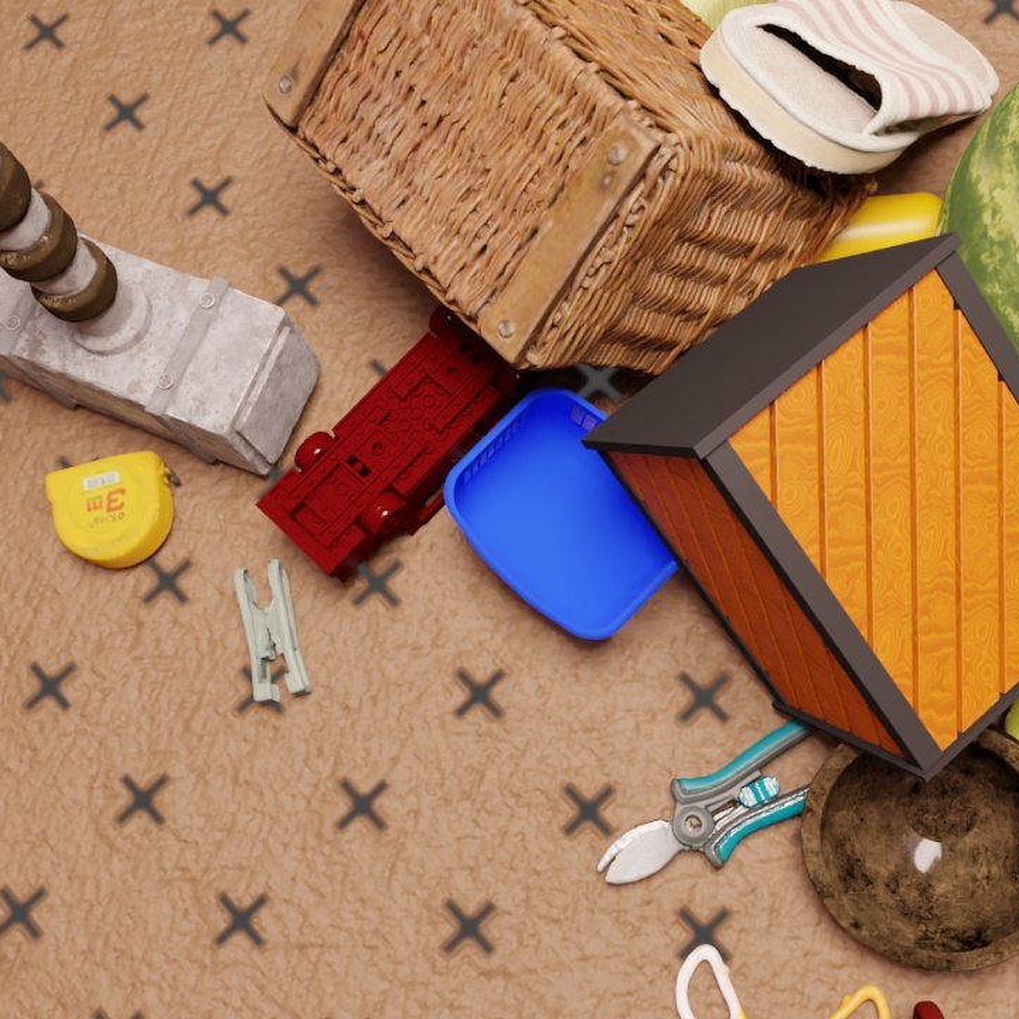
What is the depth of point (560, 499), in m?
0.640
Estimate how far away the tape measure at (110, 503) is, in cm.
71.2
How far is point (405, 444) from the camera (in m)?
0.662
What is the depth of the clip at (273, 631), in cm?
69.3
